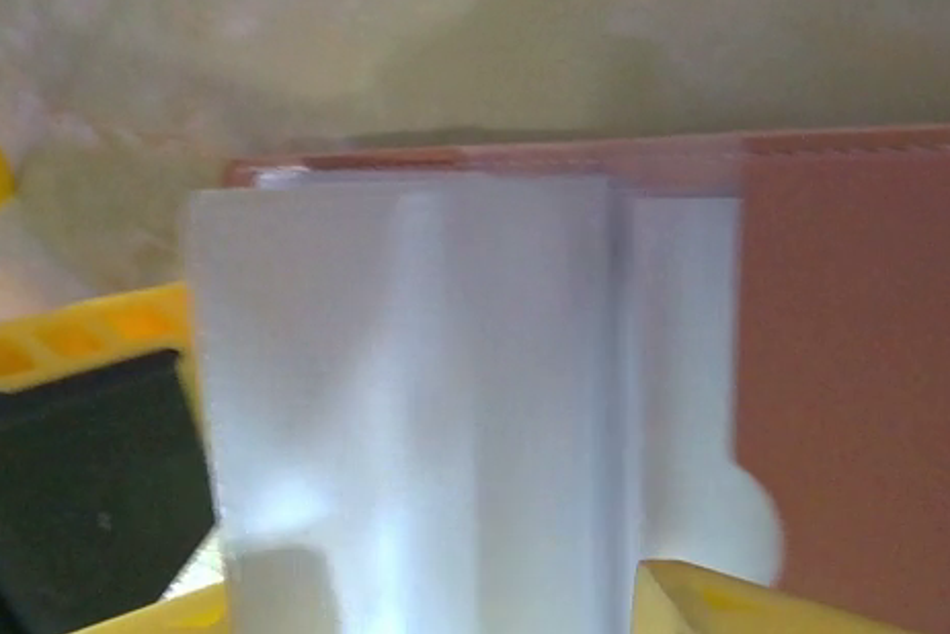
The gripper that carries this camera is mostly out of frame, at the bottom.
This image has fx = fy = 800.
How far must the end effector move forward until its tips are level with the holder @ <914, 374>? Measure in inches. 0.4 inches
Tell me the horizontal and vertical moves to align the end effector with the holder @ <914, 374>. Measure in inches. 2.0 inches right and 1.0 inches up
